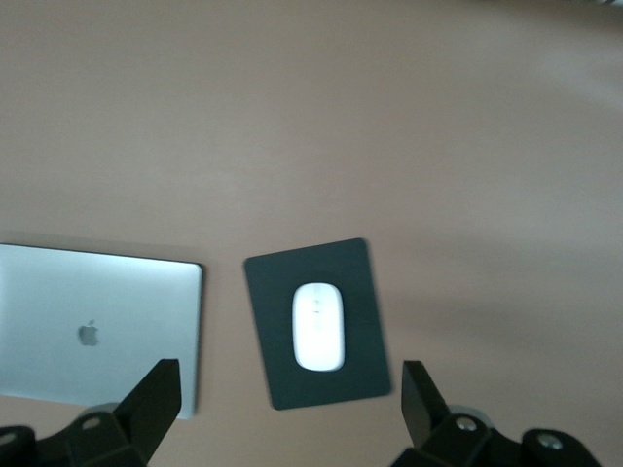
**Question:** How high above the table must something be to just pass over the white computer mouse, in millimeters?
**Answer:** 33 mm

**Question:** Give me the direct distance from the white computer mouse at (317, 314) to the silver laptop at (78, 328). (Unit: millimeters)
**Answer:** 329 mm

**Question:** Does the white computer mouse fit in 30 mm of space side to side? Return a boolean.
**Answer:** False

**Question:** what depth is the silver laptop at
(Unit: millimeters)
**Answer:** 507 mm

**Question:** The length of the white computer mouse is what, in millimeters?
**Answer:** 110 mm

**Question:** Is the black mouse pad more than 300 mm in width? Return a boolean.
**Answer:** False

